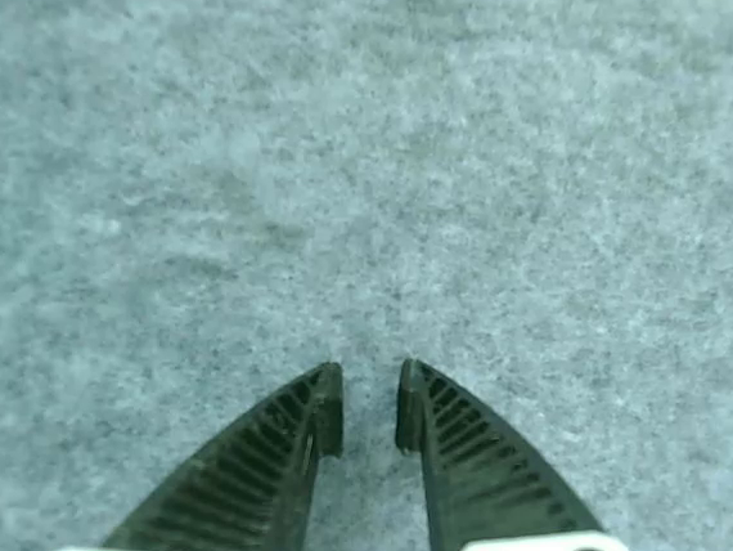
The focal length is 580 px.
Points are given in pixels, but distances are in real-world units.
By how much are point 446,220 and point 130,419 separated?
0.333 ft

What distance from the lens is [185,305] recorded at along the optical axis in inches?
6.21

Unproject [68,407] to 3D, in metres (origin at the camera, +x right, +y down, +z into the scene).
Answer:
(-0.076, 0.034, 0.150)

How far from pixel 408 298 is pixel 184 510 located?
9.1cm

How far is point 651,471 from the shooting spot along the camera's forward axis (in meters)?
0.165

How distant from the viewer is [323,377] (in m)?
0.126

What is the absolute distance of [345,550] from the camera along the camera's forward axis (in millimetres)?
153

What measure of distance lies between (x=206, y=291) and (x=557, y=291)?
0.329ft

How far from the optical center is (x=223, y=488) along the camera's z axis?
9.4 cm

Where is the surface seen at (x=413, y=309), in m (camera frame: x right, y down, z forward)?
(0.013, 0.010, 0.165)

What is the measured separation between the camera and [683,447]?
16.7 cm

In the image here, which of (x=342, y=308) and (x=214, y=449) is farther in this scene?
(x=342, y=308)

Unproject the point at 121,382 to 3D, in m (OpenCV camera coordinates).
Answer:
(-0.064, 0.028, 0.153)

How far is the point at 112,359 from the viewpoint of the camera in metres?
0.153

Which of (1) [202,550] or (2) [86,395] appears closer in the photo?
(1) [202,550]

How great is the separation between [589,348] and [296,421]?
0.315 feet

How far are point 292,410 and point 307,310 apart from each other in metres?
0.048

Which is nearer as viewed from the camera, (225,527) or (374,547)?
(225,527)

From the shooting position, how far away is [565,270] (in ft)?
0.565

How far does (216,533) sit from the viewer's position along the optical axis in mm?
86

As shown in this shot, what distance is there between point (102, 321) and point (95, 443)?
1.22 inches
